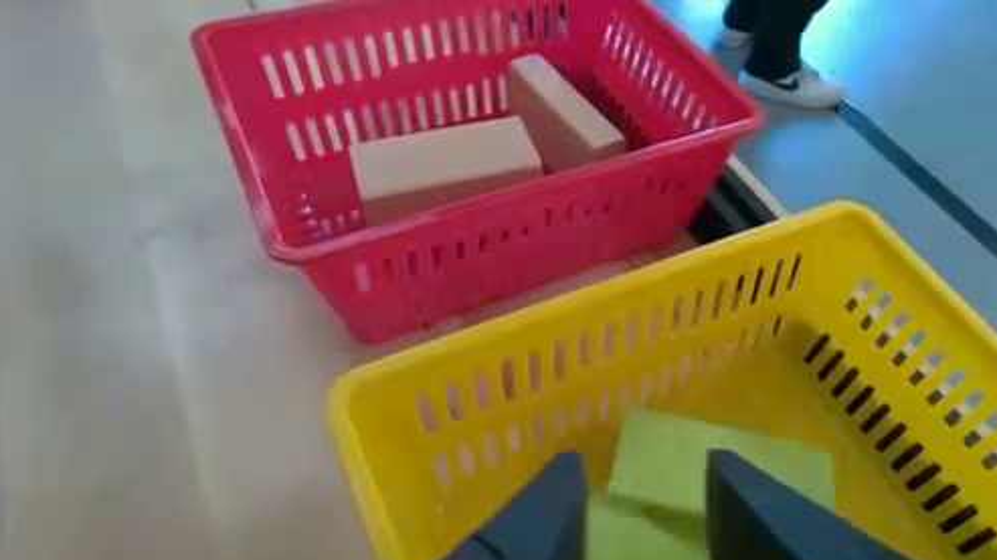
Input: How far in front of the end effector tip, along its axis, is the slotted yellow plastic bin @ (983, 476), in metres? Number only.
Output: 0.054
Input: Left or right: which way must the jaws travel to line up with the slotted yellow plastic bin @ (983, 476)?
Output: right
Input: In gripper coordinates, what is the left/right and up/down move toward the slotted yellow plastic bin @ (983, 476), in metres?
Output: right by 0.093, down by 0.031
